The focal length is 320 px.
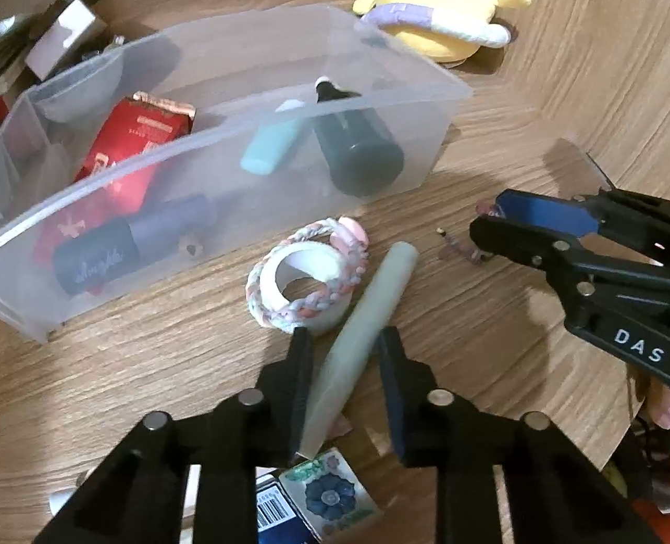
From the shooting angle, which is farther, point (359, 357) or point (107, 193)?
point (359, 357)

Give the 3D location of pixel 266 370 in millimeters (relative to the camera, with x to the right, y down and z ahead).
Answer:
(-21, 31, 94)

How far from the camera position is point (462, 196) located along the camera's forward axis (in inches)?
7.63

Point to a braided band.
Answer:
(306, 279)

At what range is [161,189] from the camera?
100 mm

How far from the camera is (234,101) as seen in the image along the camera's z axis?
228mm

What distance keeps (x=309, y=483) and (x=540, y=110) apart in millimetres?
410

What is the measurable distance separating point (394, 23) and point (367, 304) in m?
0.28

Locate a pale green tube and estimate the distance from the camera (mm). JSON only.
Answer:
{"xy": [366, 315], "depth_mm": 130}

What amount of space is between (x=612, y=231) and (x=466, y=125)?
162 millimetres

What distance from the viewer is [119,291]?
0.14m

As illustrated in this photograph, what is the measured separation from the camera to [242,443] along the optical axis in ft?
0.21

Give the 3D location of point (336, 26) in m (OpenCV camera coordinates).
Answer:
(-0.001, -0.192, 0.197)

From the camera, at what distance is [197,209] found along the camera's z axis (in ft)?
0.39

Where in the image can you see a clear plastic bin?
(221, 153)

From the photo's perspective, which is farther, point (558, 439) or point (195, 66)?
point (195, 66)

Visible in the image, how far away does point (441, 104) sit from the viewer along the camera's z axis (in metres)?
0.13

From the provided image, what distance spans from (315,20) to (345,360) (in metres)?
0.25

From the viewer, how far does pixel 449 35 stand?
223 millimetres

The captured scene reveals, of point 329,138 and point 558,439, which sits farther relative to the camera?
point 329,138
